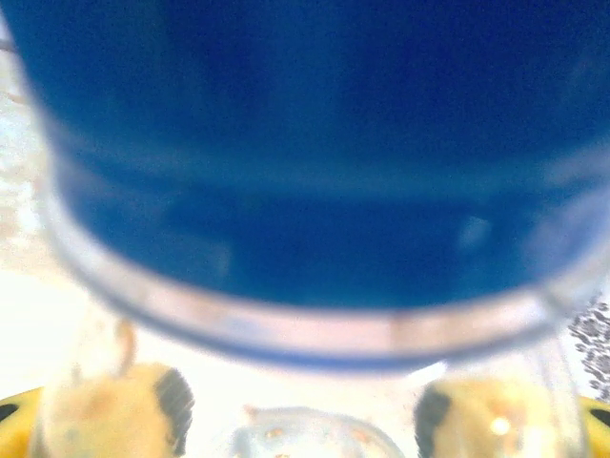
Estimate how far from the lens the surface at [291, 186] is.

9.0 in.

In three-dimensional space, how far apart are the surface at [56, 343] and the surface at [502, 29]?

15.4 in.

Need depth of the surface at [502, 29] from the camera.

7.0 in.

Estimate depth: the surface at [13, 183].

13.9 in.

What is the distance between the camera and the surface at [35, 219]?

13.8 in.

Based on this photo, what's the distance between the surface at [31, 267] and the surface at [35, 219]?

1.8 in.

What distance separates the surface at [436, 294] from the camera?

10.4 in.

